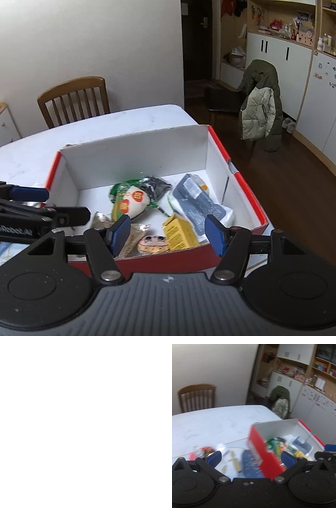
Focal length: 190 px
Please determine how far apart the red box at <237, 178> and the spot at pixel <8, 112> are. 144.6 cm
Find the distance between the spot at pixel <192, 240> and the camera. 25.6 cm
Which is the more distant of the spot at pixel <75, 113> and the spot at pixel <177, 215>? the spot at pixel <75, 113>
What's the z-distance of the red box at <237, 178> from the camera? 24.6 cm
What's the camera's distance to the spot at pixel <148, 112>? 60.6 cm
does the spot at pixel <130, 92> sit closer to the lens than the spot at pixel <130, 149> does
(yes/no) no
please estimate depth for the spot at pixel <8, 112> 95.5 cm
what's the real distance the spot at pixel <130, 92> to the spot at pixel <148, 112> 74.5 cm
